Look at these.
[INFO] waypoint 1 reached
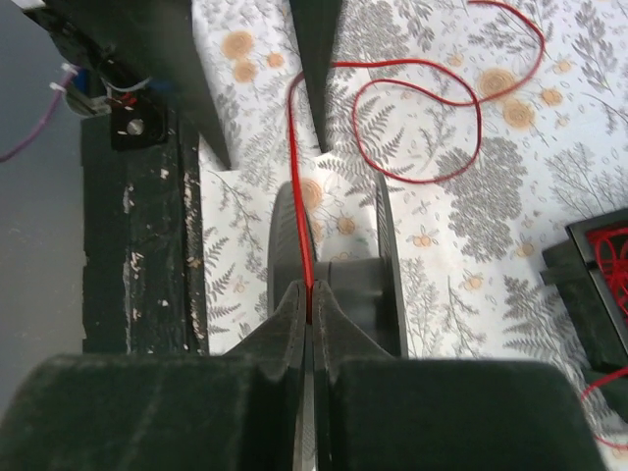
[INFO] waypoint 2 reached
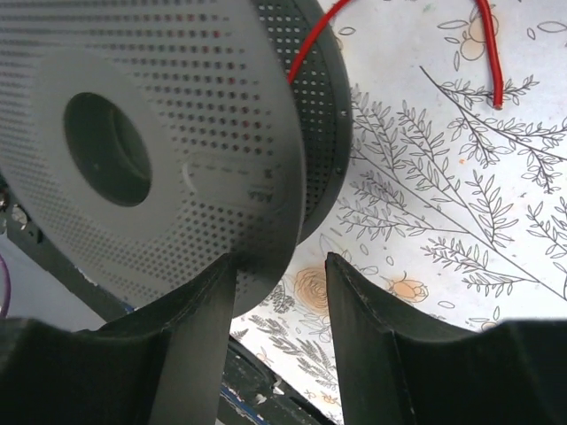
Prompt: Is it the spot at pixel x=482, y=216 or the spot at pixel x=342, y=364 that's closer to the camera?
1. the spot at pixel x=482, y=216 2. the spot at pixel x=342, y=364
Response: 2

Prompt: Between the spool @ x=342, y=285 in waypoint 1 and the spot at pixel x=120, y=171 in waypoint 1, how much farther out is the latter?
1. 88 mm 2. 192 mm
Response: 2

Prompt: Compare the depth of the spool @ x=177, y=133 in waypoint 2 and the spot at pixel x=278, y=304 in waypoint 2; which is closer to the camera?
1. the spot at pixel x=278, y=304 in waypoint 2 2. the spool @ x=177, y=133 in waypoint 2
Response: 2

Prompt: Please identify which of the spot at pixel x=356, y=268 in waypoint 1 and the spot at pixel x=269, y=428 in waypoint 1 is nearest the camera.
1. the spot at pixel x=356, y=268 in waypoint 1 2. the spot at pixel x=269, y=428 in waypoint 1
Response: 2

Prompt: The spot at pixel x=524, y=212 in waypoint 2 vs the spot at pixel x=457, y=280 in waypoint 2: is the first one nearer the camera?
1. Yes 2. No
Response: 1

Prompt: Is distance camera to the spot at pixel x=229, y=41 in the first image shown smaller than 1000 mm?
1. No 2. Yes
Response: 2

